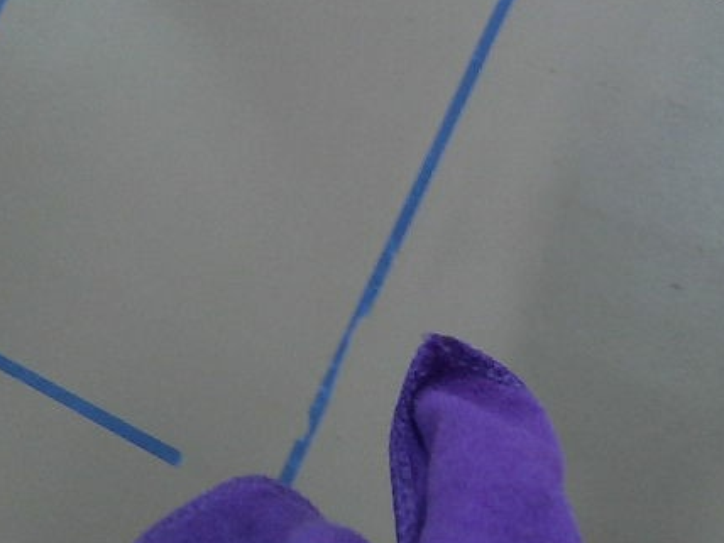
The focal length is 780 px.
Report the depth value at the spot at x=691, y=207.
Approximately 44.5 centimetres
please estimate depth for the spot at x=327, y=185
Approximately 52.6 centimetres
Please give distance of the spot at x=244, y=119 from the spot at x=168, y=93.
Approximately 6.8 centimetres
Depth to the spot at x=16, y=227, please.
Approximately 59.9 centimetres
What's the depth to the spot at x=244, y=119?
Approximately 56.0 centimetres
